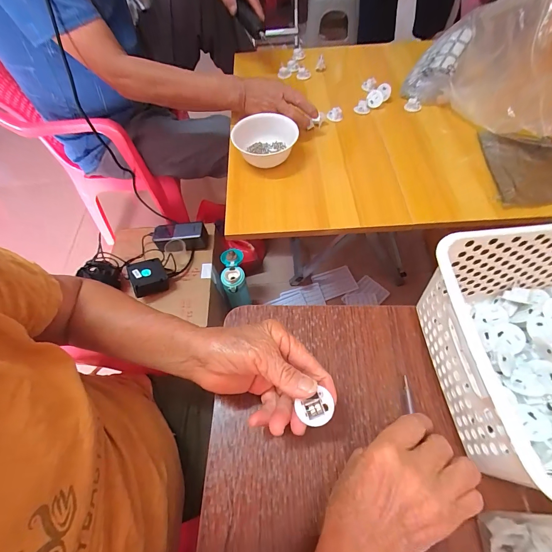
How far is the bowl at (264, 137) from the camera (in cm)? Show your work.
Opposite edges: (230, 137), (298, 137)
True size ≈ 12.4 cm
Apparent size = 298 - 230 = 68 px
Focal length ≈ 300 px
Depth = focal length × true size / apparent size = 300 × 12.4 / 68 = 54.7 cm
